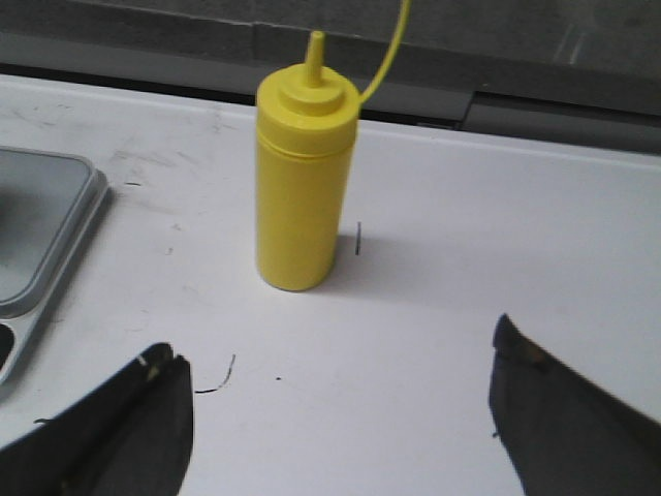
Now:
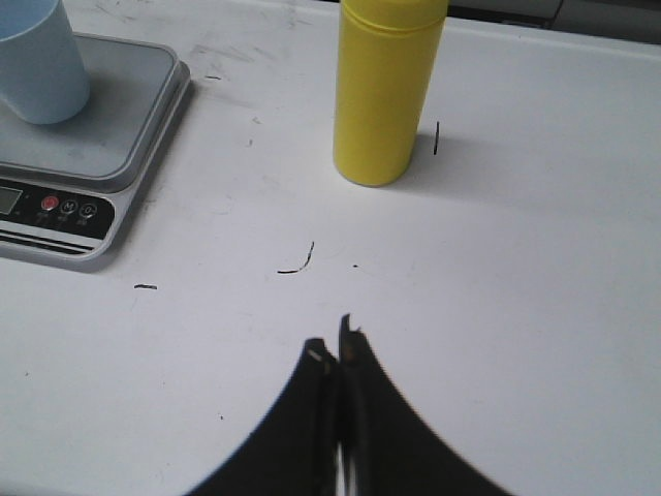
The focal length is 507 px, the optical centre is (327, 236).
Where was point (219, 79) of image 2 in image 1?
[139, 185]
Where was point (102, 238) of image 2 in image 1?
[1, 368]
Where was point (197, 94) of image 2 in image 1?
[115, 201]
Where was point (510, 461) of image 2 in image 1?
out of view
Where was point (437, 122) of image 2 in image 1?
[358, 222]
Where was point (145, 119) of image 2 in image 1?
[54, 234]
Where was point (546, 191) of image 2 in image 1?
[466, 289]
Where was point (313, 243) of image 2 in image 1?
[234, 356]
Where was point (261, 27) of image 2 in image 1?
[185, 132]
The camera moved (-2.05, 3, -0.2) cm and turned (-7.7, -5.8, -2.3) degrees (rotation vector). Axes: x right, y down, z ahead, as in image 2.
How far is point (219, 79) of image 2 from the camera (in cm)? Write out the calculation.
Match in image 1: (139, 185)
Lens distortion: small
With the camera's turn undone = (139, 185) rotated by (7.7, 5.8, 2.3) degrees = (195, 111)
Shift in y = 111 - 79 = 32 px
Pixels from centre = 111 - 236 = -125 px
Depth = (focal length * move down - pixels from centre * move ahead) / shift = (507 * 3 - (-125) * (-0.2)) / 32 = (1521 - 25) / 32 = 1496 / 32 = 46.8 cm
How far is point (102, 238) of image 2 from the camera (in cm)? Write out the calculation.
Match in image 1: (1, 368)
Lens distortion: small
With the camera's turn undone = (1, 368) rotated by (7.7, 5.8, 2.3) degrees = (72, 281)
Shift in y = 281 - 238 = 43 px
Pixels from centre = 281 - 236 = 45 px
Depth = (focal length * move down - pixels from centre * move ahead) / shift = (507 * 3 - 45 * (-0.2)) / 43 = (1521 - (-9)) / 43 = 1530 / 43 = 35.6 cm
